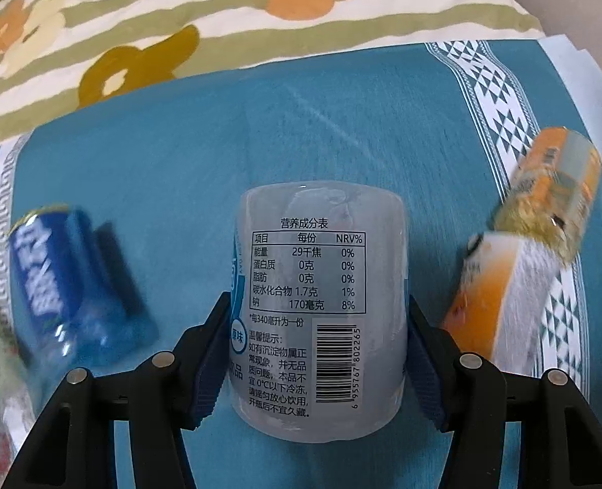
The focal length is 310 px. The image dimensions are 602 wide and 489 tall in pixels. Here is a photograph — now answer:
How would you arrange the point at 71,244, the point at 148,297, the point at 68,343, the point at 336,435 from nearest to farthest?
1. the point at 336,435
2. the point at 68,343
3. the point at 71,244
4. the point at 148,297

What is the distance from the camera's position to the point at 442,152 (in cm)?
19.1

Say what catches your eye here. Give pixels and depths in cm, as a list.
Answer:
- blue cup (72,284): 12.9 cm
- teal cloth (229,152): 19.2 cm
- frosted white cup (321,310): 7.9 cm

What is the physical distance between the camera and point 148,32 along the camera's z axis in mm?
426

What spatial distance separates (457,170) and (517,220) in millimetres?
59

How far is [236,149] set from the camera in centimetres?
19.3

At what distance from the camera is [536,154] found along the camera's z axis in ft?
0.500

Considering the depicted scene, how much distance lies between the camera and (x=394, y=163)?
0.190m

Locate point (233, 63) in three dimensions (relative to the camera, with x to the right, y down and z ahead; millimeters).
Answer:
(-106, -268, 408)

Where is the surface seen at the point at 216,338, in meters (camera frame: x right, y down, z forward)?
(-0.026, 0.029, 0.092)

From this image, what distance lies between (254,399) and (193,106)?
0.639 feet

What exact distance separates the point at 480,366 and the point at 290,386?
0.052 m

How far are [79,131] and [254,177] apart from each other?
0.163m

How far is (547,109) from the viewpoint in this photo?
197mm

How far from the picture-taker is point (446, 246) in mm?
182

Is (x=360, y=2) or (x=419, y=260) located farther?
(x=360, y=2)

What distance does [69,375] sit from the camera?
0.212 feet

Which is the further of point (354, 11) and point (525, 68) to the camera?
point (354, 11)
